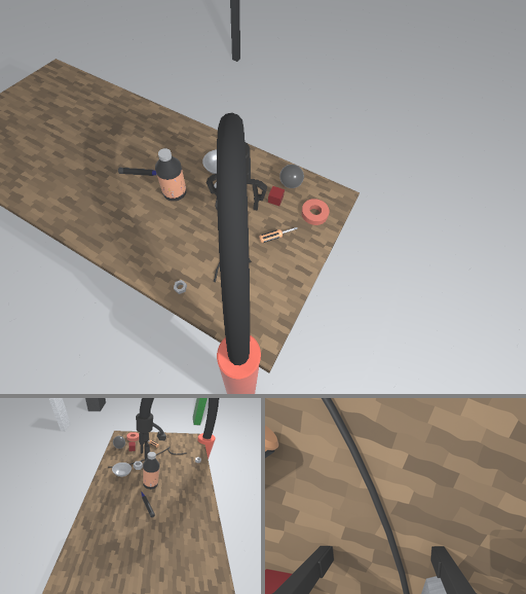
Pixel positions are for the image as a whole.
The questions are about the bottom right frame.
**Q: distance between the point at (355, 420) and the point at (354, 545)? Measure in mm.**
About 101 millimeters apart.

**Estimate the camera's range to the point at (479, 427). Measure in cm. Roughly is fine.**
I'd estimate 10 centimeters.

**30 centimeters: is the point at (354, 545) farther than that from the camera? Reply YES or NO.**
NO

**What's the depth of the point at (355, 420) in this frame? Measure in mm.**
About 98 millimeters from the camera.

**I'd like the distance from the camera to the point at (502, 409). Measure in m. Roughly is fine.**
It's about 0.09 meters away.

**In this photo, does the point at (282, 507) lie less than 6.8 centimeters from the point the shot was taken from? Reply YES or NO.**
NO

